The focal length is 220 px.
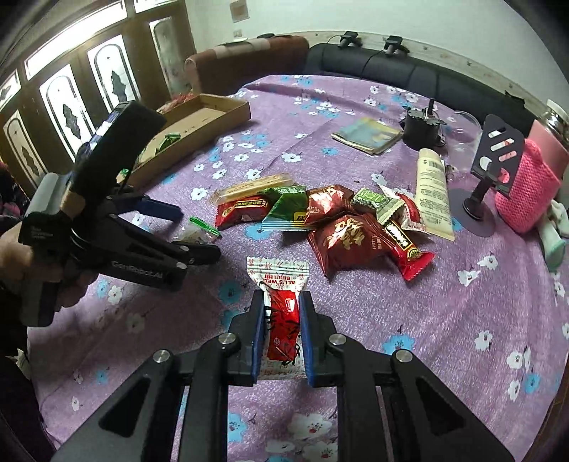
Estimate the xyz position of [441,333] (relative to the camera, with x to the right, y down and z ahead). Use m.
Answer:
(0.121, 0.071, 0.124)

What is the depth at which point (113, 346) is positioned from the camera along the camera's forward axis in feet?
0.48

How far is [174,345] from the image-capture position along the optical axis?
0.15m

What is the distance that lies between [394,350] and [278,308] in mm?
95

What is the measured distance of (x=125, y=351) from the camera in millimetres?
144

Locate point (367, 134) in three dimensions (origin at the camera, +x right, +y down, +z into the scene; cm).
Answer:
(13.4, -16.8, 29.8)

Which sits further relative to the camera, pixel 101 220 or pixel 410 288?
pixel 410 288

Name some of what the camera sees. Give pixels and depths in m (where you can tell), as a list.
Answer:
- cream tube (432,195): 0.190 m
- black phone stand (494,167)
- pink knitted bottle (530,185)
- booklet (366,135): 0.295 m

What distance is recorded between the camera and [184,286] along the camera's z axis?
18.2 cm

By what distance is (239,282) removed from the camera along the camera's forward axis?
7.09 inches

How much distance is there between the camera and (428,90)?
2.497 ft

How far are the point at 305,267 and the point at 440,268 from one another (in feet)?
0.43

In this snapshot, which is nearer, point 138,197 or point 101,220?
point 101,220

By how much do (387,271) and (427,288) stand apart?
1.59 inches

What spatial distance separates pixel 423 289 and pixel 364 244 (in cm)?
6.5

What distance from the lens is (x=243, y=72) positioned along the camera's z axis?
1130 mm

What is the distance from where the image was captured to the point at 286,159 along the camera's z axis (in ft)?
0.89

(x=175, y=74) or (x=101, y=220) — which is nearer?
(x=101, y=220)
